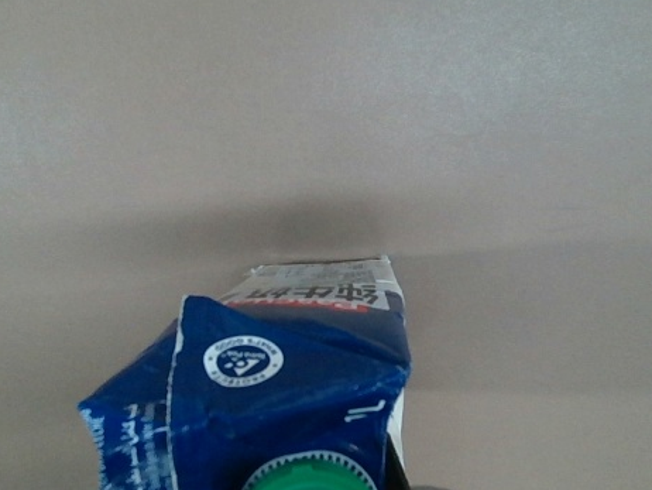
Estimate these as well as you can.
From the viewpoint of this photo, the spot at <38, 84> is 31 cm away.
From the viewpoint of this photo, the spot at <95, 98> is 30 cm away.
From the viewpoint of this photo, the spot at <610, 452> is 31 cm away.
